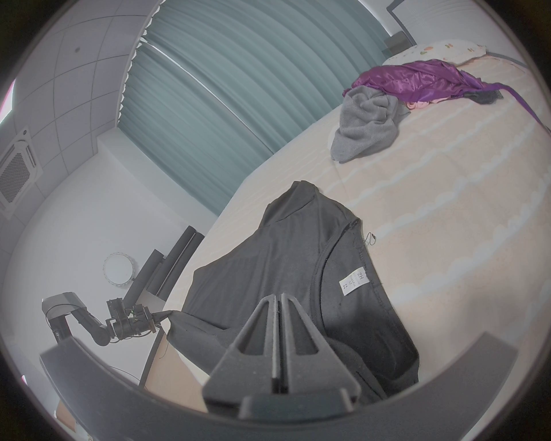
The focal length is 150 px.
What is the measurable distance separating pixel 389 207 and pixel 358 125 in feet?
0.707

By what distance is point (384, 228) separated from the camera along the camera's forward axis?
15.8 centimetres

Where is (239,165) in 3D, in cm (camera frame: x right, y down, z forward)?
(-45.9, -70.6, 180.8)

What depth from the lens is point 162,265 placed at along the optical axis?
173.3cm

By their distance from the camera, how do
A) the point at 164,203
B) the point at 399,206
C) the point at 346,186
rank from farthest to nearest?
the point at 164,203
the point at 346,186
the point at 399,206

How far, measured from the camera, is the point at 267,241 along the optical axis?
0.329 metres

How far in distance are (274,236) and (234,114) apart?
5.407ft

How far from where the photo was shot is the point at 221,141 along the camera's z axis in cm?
162.8

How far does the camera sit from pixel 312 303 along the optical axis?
0.158m

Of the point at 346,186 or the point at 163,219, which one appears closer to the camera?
the point at 346,186

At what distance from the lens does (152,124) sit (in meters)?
1.531

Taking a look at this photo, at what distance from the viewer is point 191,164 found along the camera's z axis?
1.941 m

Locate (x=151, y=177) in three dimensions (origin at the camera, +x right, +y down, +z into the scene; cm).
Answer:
(-203.2, -71.1, 194.0)

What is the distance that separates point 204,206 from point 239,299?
2.601m

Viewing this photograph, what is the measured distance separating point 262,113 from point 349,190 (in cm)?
153.2

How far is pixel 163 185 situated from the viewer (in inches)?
81.53

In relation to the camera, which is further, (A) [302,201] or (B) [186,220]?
(B) [186,220]

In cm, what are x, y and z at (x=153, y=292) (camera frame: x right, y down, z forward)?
(-164.3, 96.5, 153.1)

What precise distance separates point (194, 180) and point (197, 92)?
1301 millimetres

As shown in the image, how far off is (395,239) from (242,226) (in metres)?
0.465

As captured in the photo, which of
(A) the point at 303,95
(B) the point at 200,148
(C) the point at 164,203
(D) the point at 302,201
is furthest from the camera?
(C) the point at 164,203

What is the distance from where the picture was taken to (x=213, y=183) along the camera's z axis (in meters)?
2.106

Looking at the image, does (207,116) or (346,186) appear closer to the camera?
(346,186)
